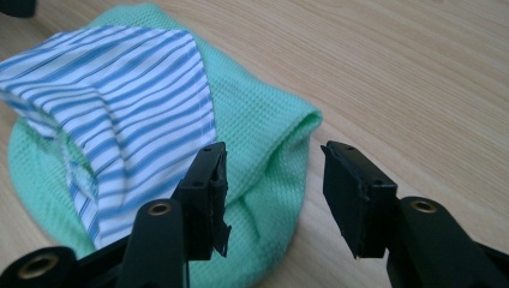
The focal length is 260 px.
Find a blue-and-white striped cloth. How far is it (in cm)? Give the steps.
Pixel: (105, 88)
Endpoints: (61, 150), (200, 61)
Span in pixels = √((200 − 61)² + (150 − 61)²) = 165 px
Real span ≈ 8.4 cm
Depth = focal length × real span / span in pixels = 260 × 8.4 / 165 = 13.2 cm
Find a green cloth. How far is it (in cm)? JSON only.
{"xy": [268, 120], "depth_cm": 12.1}
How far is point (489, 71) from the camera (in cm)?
18.2
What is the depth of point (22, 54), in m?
0.141
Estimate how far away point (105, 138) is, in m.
0.120
